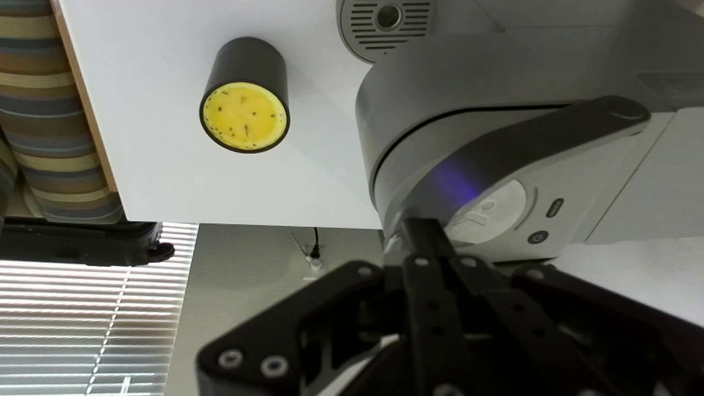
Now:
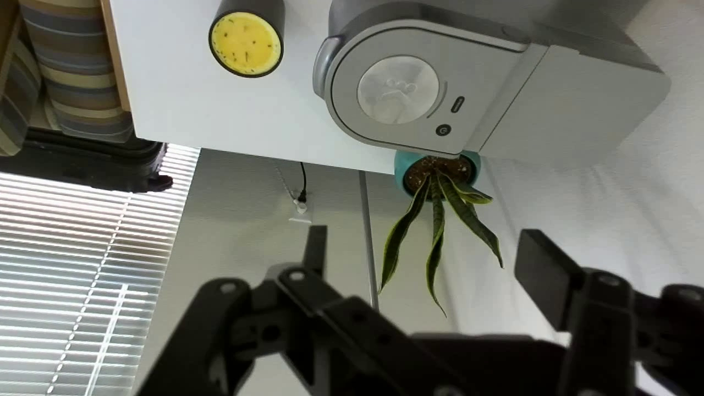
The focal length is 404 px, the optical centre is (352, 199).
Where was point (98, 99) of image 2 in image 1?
[81, 182]
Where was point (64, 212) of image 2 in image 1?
[58, 296]
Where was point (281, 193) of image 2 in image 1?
[291, 251]
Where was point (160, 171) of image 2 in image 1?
[161, 239]
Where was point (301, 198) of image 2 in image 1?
[314, 254]
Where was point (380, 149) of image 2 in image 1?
hidden
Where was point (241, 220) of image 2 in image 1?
[251, 285]
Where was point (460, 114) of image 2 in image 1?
[559, 217]
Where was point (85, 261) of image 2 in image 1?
[82, 351]
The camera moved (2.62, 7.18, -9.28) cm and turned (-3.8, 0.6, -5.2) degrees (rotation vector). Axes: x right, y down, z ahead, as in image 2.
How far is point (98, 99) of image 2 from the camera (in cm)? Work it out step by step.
In image 1: (81, 182)
Lens distortion: small
With the camera's turn undone = (81, 182) rotated by (3.8, -0.6, 5.2) degrees = (77, 130)
Parallax in y = 130 - 99 = 31 px
Pixels from centre = 130 - 199 = -69 px
Depth = (focal length * move down - pixels from centre * move ahead) / parallax = (404 * 7.18 - (-69) * (-9.28)) / 31 = (2900.72 - 640.32) / 31 = 2260.4 / 31 = 72.9 cm
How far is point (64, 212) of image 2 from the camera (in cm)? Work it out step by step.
In image 1: (58, 296)
Lens distortion: small
With the camera's turn undone = (58, 296) rotated by (3.8, -0.6, 5.2) degrees = (49, 242)
Parallax in y = 242 - 212 = 30 px
Pixels from centre = 242 - 199 = 43 px
Depth = (focal length * move down - pixels from centre * move ahead) / parallax = (404 * 7.18 - 43 * (-9.28)) / 30 = (2900.72 - (-399.04)) / 30 = 3299.76 / 30 = 110.0 cm
